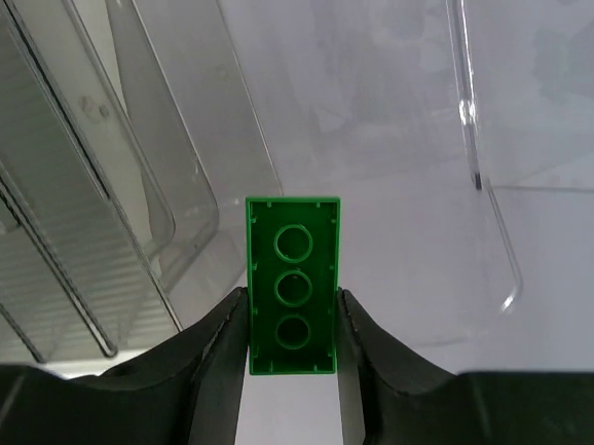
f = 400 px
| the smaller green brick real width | 32 millimetres |
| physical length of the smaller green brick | 64 millimetres |
